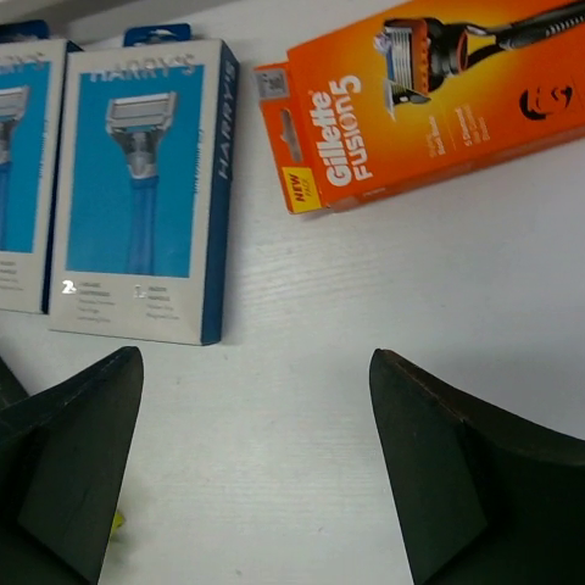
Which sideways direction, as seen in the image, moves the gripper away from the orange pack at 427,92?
Left
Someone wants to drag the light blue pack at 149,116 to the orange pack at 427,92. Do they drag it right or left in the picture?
Right
